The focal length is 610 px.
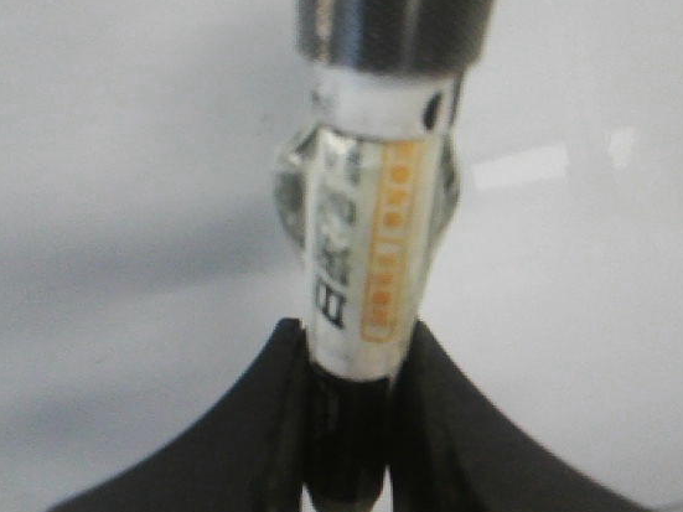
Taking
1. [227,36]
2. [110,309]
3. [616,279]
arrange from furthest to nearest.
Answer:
1. [616,279]
2. [110,309]
3. [227,36]

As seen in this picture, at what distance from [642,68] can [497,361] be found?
11.9 cm

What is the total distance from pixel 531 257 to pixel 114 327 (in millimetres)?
133

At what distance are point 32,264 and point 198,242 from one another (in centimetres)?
4.5

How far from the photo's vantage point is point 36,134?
0.144m

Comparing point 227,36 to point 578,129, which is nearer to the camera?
point 227,36

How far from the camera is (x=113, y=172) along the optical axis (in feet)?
0.504

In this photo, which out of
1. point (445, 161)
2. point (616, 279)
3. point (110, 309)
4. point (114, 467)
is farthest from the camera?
point (114, 467)

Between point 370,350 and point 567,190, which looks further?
point 567,190

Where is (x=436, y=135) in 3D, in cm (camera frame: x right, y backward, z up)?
(1.2, -7.3, 1.5)

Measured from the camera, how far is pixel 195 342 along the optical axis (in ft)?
0.661

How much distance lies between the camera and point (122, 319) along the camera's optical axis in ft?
0.621

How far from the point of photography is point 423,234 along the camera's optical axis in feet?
0.280

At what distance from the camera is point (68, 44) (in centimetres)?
13.0

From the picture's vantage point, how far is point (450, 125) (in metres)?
0.153

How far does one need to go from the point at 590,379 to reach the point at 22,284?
8.19 inches

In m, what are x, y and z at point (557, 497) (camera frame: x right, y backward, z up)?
(0.023, -0.066, -0.026)

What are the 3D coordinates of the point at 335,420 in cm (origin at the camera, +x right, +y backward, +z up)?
(-0.1, -10.5, -2.8)

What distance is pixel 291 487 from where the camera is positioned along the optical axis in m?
0.089

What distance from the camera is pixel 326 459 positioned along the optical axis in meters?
0.111

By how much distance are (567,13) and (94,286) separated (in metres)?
0.146

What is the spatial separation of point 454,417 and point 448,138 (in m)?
0.089

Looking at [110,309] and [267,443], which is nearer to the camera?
[267,443]
